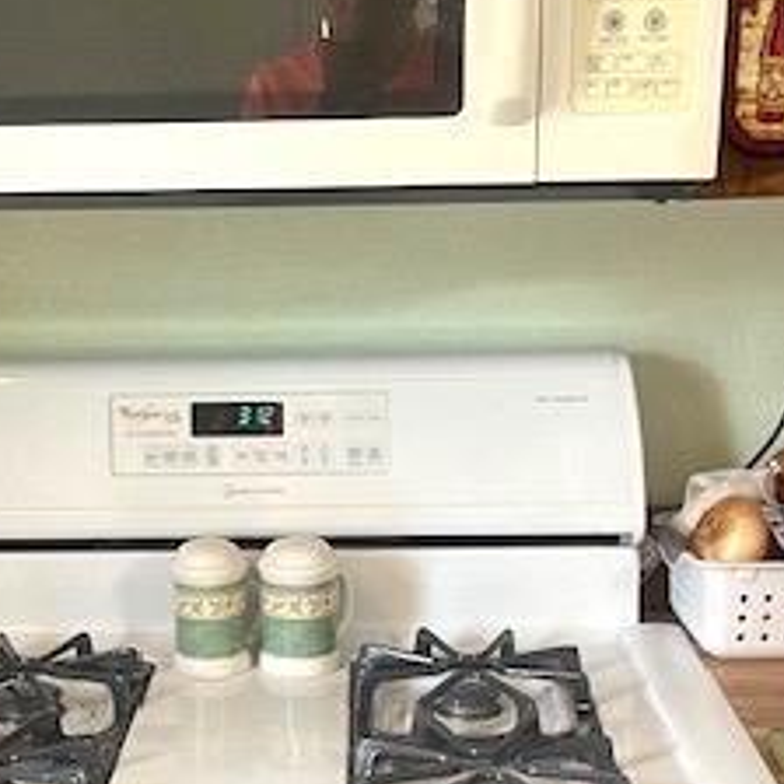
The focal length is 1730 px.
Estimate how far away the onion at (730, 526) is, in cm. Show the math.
Edges: (689, 540), (772, 540)
Real span ≈ 7.4 cm
Span in the image = 772 - 689 = 83 px
Depth = focal length × real span / span in the image = 1730 × 7.4 / 83 = 154.2 cm
